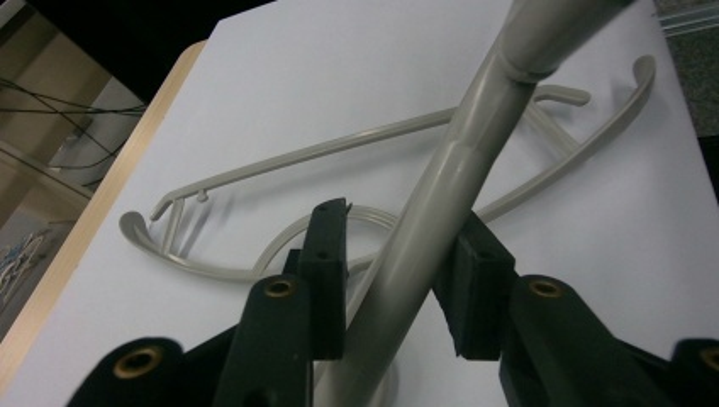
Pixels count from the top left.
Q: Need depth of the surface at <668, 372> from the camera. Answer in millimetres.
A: 58 mm.
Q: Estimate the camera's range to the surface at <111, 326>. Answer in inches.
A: 12.0 in.
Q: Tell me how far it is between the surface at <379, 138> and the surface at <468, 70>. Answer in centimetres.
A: 9.8 cm.
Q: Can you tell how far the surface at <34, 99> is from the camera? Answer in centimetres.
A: 127.2 cm.
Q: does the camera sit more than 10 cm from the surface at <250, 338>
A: No.
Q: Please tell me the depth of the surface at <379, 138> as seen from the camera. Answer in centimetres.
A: 27.1 cm.
